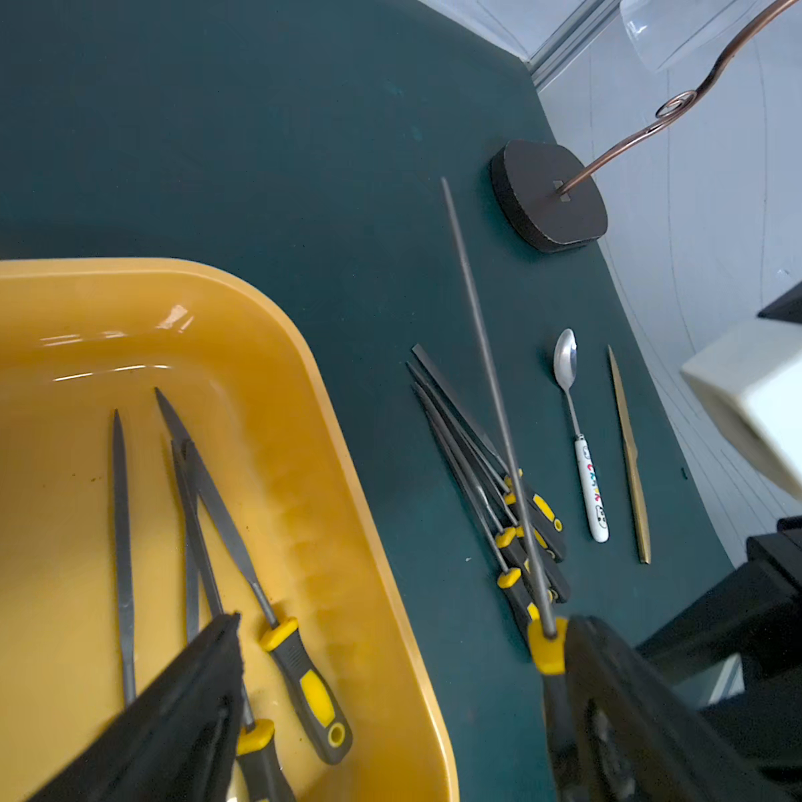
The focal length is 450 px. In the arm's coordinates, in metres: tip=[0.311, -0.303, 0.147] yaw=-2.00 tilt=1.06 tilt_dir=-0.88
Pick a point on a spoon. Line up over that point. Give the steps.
Spoon: pixel (566, 346)
Spot straight below the gripper: (217, 629)
Gap right in the picture ≈ 0.271 m
Gap up in the picture ≈ 0.216 m
Picture right, in the arm's axes = (cos(yaw), sin(yaw)) = (cos(-2.00), sin(-2.00)) = (-0.416, -0.909)
Picture up, in the arm's axes = (-sin(yaw), cos(yaw)) = (0.909, -0.416)
Move = gap right × picture right + gap up × picture up = 0.271 × (-0.416, -0.909) + 0.216 × (0.909, -0.416) = (0.084, -0.336) m
Goal = tip + move = (0.311, -0.303) + (0.084, -0.336) = (0.395, -0.639) m
Distance to move = √(0.084² + (-0.336)²) = 0.346 m
Already lined up (within 0.02 m)? 0.346 ≥ 0.02, so no
